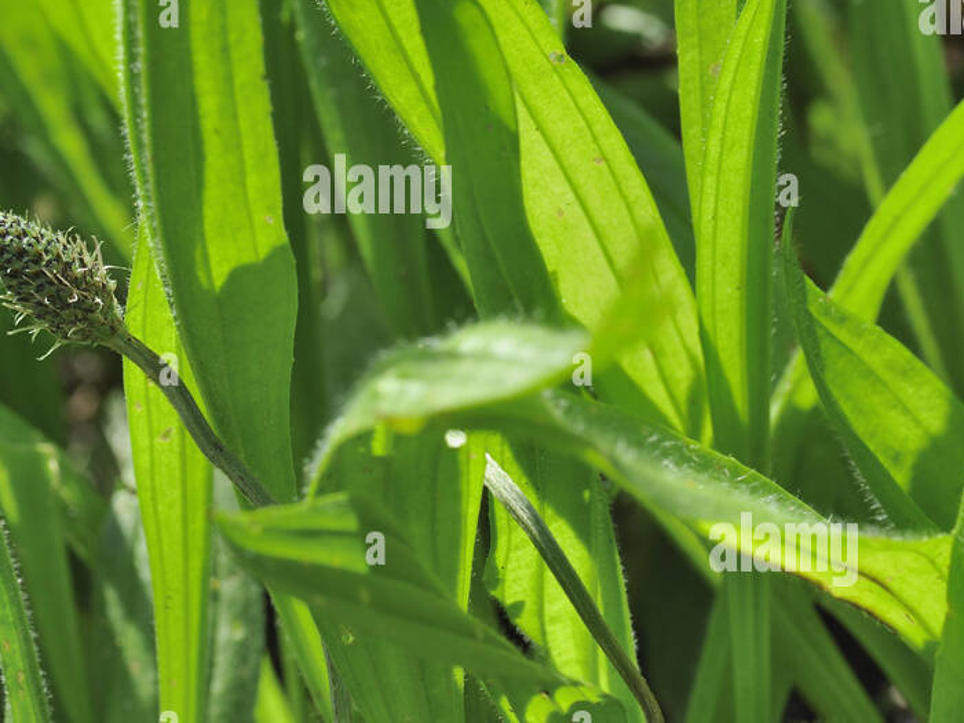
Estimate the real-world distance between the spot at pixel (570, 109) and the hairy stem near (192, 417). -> 5.4 cm
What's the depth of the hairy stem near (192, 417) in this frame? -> 23.0 cm
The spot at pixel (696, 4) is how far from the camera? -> 25.4 cm
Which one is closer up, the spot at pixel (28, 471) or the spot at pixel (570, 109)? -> the spot at pixel (570, 109)
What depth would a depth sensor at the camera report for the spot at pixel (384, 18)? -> 24.7 cm
